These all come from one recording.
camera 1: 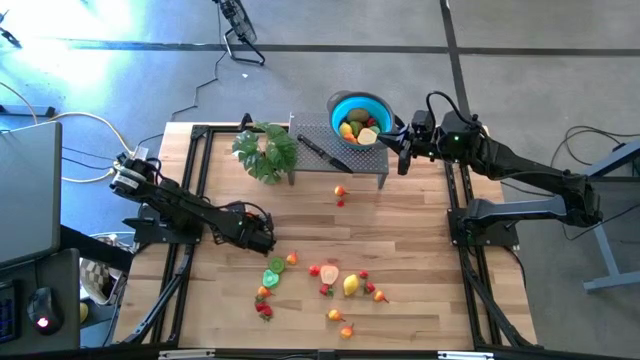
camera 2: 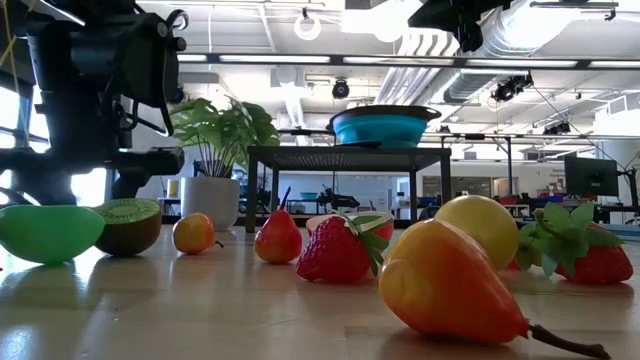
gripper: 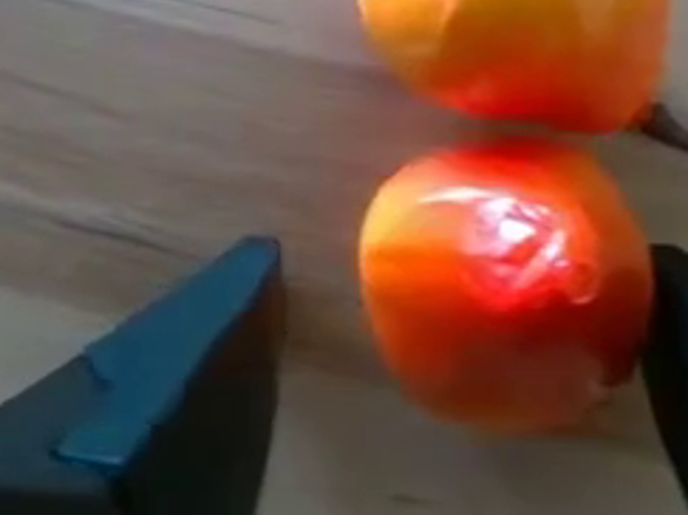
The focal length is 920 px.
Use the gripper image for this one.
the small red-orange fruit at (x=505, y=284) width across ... 2.7 cm
